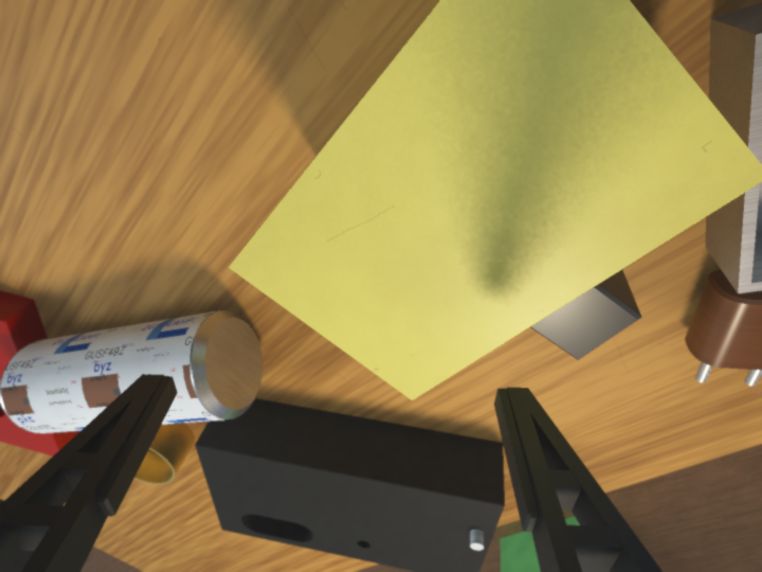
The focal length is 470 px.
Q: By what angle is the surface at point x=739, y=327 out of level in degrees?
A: 5
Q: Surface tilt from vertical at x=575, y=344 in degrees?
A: 90
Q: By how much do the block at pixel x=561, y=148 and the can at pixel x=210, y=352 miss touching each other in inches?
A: 3.5
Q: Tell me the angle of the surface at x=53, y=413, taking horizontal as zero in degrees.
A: 7
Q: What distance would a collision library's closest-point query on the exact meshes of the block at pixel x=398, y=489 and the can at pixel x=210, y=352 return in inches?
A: 0.7
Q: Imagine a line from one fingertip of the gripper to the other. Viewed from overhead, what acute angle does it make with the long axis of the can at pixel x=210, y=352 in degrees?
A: 20
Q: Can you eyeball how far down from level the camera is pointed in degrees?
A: 52
